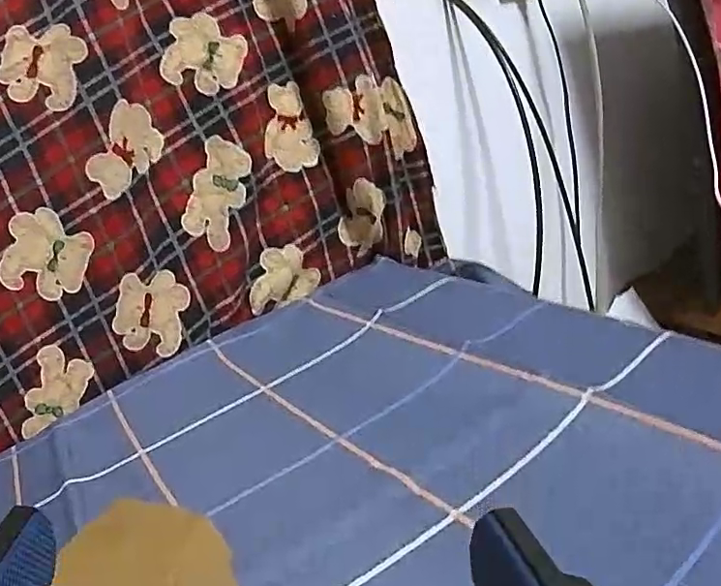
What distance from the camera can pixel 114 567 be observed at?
18.5 centimetres

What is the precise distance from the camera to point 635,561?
18.1 cm

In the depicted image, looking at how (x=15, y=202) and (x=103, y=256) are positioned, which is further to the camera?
(x=103, y=256)

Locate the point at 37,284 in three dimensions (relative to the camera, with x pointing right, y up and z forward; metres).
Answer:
(-0.237, 0.010, 0.393)

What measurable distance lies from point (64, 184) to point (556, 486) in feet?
1.230

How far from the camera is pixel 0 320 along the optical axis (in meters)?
0.381

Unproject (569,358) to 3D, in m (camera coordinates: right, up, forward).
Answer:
(0.116, -0.034, 0.313)

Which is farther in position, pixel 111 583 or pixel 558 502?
pixel 558 502

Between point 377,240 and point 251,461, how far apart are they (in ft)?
0.908

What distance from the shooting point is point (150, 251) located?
0.439 meters

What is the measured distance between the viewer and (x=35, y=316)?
15.62 inches

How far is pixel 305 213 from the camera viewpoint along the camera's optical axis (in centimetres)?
51.4

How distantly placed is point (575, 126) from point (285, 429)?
560mm

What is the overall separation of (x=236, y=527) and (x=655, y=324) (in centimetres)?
69.0

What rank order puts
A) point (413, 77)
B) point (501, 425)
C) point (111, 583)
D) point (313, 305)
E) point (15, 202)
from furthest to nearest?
point (413, 77)
point (313, 305)
point (15, 202)
point (501, 425)
point (111, 583)

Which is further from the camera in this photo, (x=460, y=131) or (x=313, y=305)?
(x=460, y=131)

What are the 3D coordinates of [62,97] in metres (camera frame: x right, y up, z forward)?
(-0.210, 0.148, 0.377)

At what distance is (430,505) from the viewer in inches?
9.49

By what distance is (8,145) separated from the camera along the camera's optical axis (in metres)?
0.365

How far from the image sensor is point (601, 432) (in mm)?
249

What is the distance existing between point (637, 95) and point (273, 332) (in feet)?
2.123

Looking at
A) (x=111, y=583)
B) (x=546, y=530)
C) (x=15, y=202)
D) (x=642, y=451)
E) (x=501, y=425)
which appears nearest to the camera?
(x=111, y=583)

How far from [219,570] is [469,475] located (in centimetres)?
11.6
